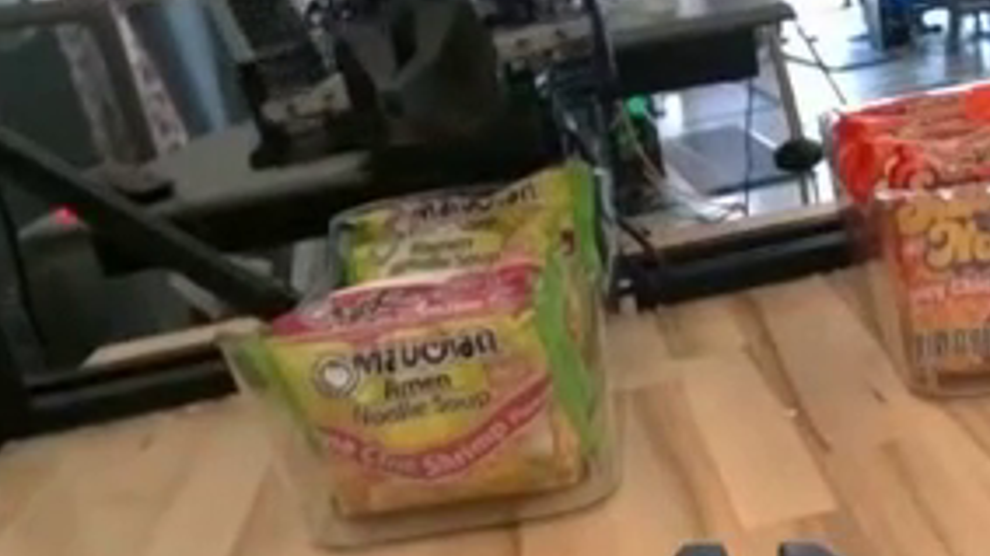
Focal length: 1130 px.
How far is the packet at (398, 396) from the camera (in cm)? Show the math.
Physical size ≈ 12.8 cm
Edge pixels: (292, 413), (585, 367)
Apparent size = √((585 − 292)² + (413 − 367)²) = 297 px
Distance = focal length × physical size / apparent size = 1130 × 12.8 / 297 = 48.7 cm
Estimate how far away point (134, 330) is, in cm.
93.9
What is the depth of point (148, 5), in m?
1.977
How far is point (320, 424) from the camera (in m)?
0.488
